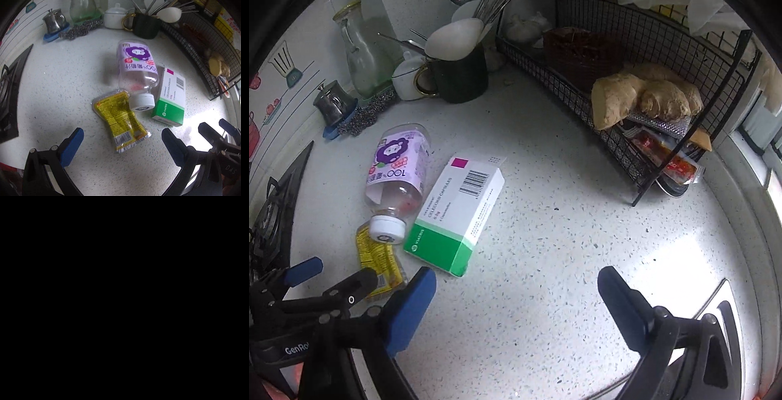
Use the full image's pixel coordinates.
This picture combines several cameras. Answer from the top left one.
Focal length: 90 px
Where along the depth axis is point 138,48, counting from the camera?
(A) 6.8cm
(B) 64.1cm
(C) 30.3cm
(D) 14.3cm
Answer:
(D)
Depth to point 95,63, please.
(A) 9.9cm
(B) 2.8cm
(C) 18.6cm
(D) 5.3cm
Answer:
(C)
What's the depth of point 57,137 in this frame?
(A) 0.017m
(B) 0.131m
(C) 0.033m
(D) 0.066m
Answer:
(B)
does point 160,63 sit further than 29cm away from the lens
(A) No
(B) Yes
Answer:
(A)
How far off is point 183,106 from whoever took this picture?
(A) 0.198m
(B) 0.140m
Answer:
(B)
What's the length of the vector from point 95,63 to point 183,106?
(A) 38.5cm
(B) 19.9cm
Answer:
(B)
